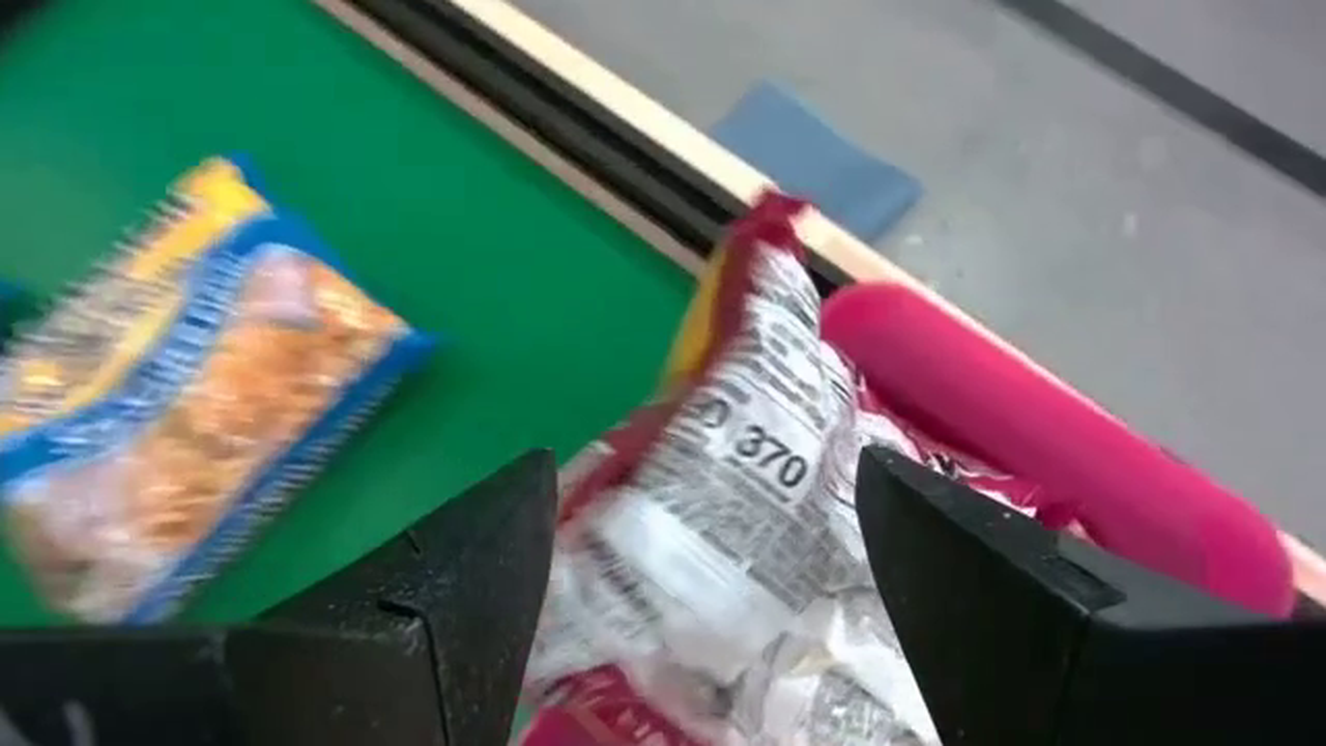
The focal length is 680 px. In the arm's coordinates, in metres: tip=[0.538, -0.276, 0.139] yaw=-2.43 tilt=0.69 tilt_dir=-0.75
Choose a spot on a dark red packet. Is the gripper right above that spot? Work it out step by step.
Dark red packet: at (746, 498)
Spot straight below the gripper: (723, 485)
Gap right in the image ~ 0.004 m
Gap up in the image ~ -0.002 m
Image right, in the arm's axes = (cos(yaw), sin(yaw)) = (cos(-2.43), sin(-2.43)) = (-0.757, -0.653)
Image up, in the arm's axes = (-sin(yaw), cos(yaw)) = (0.653, -0.757)
Move = gap right * image right + gap up * image up = 0.004 * (-0.757, -0.653) + (-0.002) * (0.653, -0.757) = (-0.004, -0.001) m
New position = tip + move = (0.538, -0.276) + (-0.004, -0.001) = (0.534, -0.277) m
Distance to move = sqrt((-0.004)**2 + (-0.001)**2) = 0.004 m
Lined up (within 0.02 m)? 0.004 < 0.02, so yes
